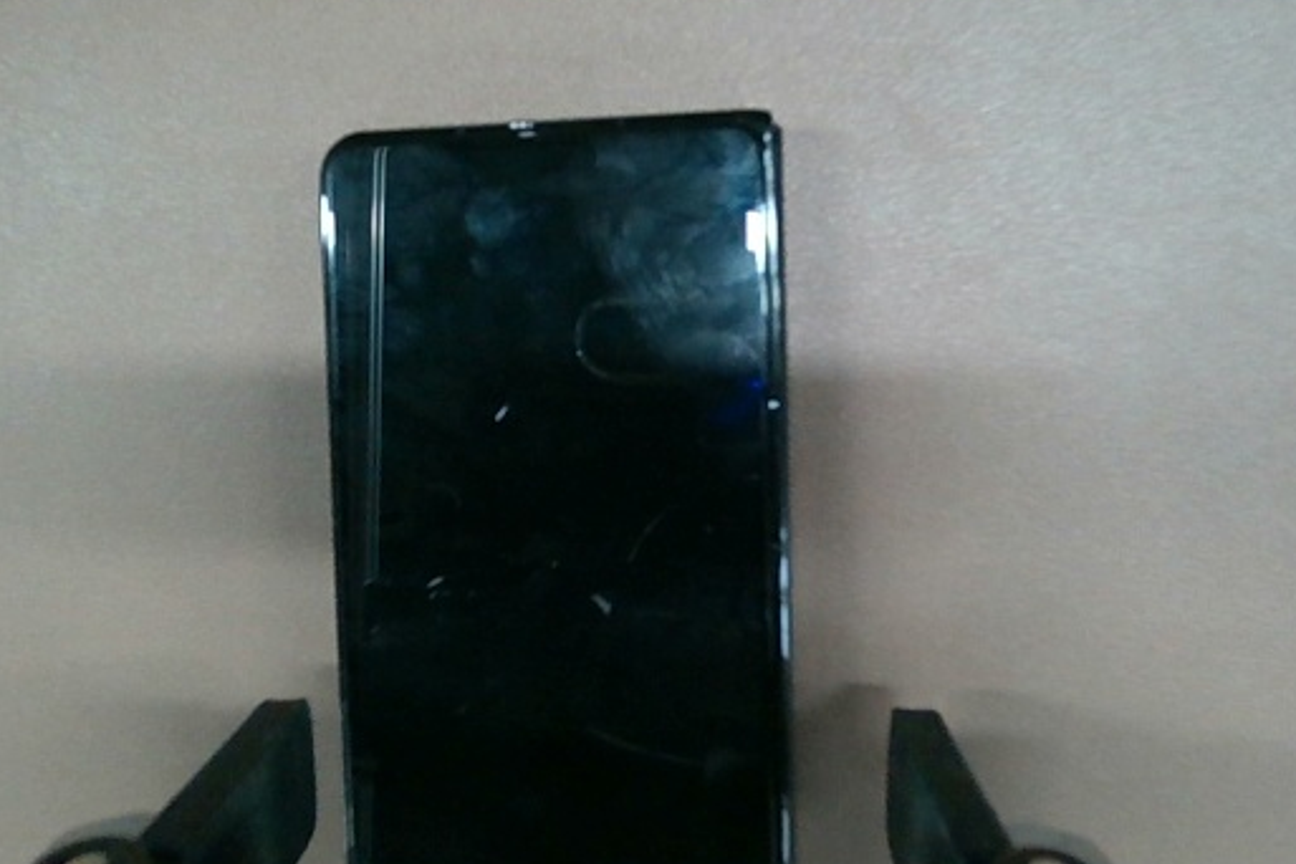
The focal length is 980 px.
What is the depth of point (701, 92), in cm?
15.4
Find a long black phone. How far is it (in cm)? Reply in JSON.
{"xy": [554, 546], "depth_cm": 14.0}
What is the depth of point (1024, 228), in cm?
15.0
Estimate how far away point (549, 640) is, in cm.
14.1
